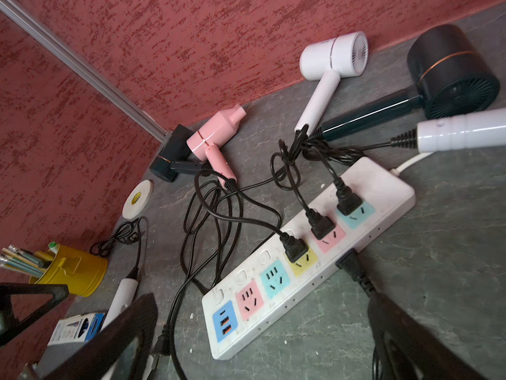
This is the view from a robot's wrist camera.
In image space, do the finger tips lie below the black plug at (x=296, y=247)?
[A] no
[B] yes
B
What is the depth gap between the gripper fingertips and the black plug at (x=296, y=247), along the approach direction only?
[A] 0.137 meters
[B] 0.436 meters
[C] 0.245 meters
A
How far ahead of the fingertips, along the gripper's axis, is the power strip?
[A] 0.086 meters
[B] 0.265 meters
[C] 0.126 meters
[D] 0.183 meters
C
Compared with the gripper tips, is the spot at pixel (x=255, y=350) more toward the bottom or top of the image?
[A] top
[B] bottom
B
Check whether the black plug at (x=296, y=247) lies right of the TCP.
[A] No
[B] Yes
B
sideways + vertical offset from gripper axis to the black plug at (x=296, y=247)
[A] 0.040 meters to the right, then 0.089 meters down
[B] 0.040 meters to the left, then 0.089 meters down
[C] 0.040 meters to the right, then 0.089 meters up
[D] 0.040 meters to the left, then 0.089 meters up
A
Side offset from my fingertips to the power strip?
0.004 meters to the right
